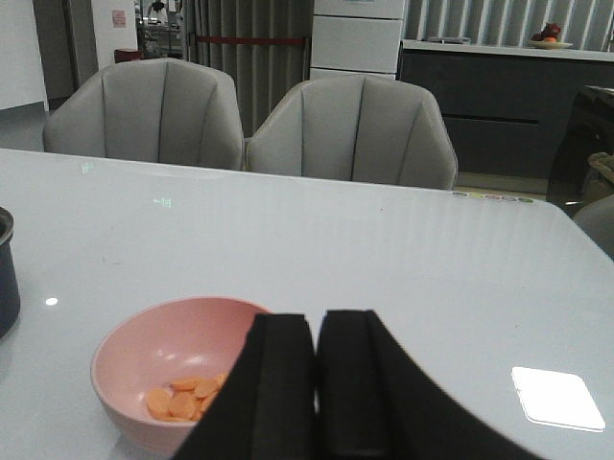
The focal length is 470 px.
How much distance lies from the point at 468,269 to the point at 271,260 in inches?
9.60

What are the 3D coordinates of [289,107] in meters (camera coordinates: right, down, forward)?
(-0.037, -0.267, 1.135)

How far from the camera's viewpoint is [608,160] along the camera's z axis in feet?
4.987

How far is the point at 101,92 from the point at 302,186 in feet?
2.151

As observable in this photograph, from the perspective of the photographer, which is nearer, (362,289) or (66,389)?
(66,389)

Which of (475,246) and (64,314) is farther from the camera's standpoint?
(475,246)

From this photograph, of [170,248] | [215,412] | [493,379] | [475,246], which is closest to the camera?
[215,412]

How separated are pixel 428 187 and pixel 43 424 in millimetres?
873

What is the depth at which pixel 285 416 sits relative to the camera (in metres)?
0.080

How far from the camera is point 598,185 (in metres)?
1.526

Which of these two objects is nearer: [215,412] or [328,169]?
[215,412]

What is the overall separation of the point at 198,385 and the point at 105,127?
1.007m

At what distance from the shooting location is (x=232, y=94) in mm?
1169

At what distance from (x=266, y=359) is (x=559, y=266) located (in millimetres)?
614

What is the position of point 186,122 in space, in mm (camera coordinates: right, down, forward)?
(-296, -243, 1190)

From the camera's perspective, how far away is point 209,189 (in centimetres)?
81.6

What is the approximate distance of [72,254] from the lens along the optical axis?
0.565 meters

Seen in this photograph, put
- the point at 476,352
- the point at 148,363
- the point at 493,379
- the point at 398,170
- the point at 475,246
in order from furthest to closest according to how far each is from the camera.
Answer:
the point at 398,170, the point at 475,246, the point at 476,352, the point at 493,379, the point at 148,363

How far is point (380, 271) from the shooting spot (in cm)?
56.6

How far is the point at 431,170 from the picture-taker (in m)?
1.038

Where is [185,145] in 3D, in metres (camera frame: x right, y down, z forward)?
(-0.300, -0.187, 1.197)

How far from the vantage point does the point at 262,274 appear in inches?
21.51

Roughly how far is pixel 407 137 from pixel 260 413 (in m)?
1.074
